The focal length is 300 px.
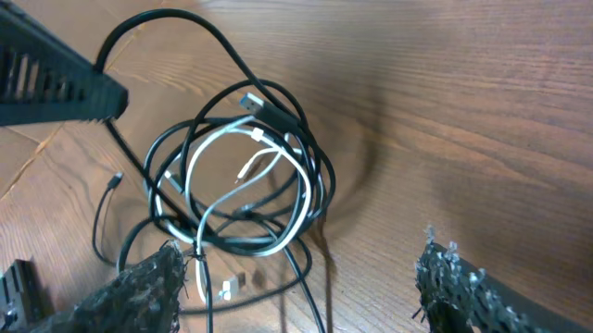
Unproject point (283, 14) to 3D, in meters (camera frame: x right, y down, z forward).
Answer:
(-0.017, -0.246, 0.490)

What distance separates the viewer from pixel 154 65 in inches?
26.08

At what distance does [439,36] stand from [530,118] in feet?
0.431

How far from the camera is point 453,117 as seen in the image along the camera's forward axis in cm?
26.0

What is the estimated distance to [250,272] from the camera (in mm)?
286

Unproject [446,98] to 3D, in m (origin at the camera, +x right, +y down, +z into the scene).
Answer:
(0.139, -0.061, 0.273)

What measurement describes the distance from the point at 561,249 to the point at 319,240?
16.6cm

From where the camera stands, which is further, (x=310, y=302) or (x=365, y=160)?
(x=365, y=160)

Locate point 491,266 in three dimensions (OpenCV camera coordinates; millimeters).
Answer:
(131, 68, 197)

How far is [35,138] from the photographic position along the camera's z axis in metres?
0.758

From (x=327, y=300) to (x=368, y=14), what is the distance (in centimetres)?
34.2

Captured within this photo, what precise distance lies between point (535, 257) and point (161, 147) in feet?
1.546

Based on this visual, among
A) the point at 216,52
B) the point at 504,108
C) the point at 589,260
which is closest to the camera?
the point at 589,260

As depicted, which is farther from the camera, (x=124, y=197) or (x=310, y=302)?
(x=124, y=197)

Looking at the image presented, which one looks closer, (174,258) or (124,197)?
(174,258)

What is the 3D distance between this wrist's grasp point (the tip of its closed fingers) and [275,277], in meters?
0.189

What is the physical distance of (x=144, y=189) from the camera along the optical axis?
0.446 meters

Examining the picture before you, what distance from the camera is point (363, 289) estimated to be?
0.229m

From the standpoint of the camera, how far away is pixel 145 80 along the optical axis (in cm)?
64.6

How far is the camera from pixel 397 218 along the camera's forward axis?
0.243m

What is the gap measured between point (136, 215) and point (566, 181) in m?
0.467

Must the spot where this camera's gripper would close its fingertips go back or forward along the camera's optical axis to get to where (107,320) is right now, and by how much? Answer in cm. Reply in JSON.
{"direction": "back", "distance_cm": 3.3}

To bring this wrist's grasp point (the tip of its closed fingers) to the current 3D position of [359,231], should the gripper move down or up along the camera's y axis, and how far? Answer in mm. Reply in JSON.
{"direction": "down", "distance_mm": 22}

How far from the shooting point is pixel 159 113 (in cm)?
53.8

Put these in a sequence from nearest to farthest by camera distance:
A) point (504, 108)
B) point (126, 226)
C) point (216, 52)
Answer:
point (504, 108)
point (126, 226)
point (216, 52)

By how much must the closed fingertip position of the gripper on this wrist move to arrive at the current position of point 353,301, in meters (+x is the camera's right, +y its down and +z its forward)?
(0.046, 0.070, 0.135)

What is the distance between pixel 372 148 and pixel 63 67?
0.776 feet
